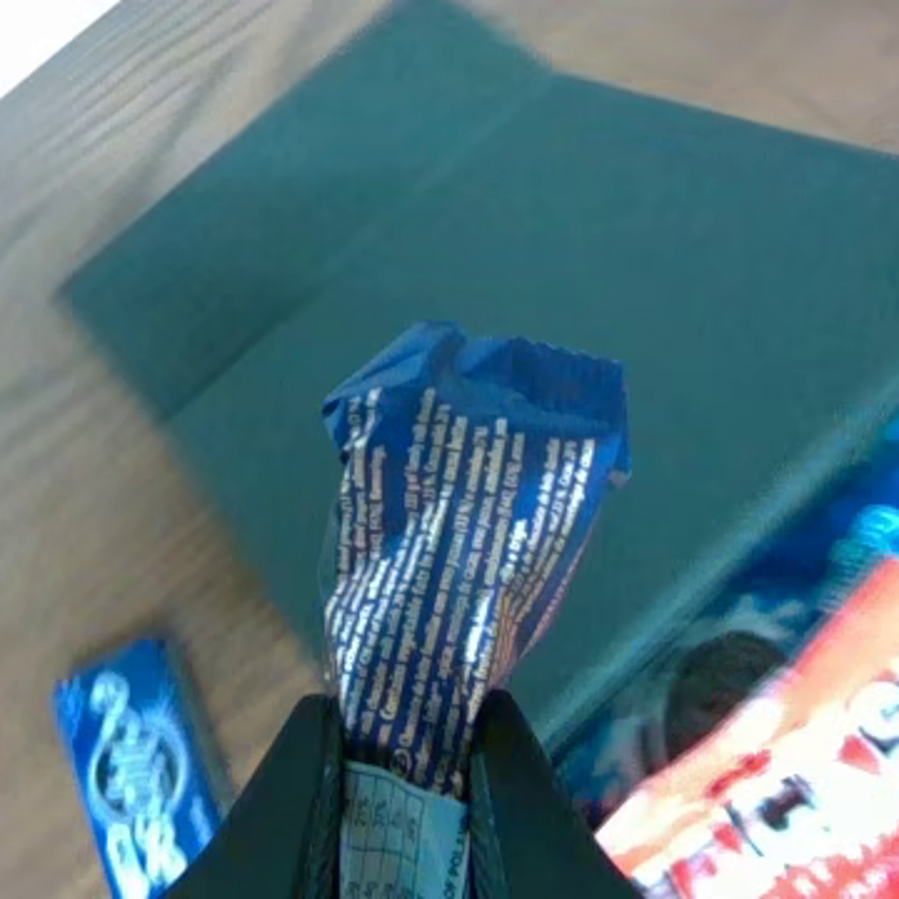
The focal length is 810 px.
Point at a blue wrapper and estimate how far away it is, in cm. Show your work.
Pixel: (151, 782)
Edge pixels: (81, 789), (203, 751)
Span in pixels = √((203 - 81)² + (789 - 751)²) = 128 px
Physical span ≈ 3.8 cm
Depth = focal length · physical span / span in pixels = 810 · 3.8 / 128 = 24.0 cm
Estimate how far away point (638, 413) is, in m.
0.200
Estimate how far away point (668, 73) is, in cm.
30.3
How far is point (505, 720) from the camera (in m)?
0.083
